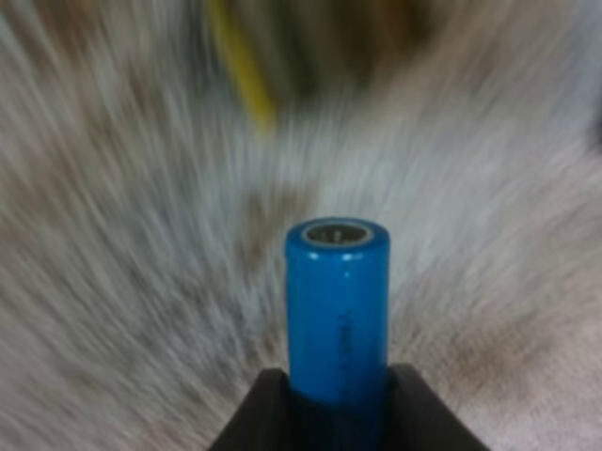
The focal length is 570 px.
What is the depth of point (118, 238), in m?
0.13
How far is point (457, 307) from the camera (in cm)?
14.5
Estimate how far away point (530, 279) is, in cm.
14.5
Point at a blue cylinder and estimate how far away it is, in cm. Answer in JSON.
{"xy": [337, 256], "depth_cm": 7.3}
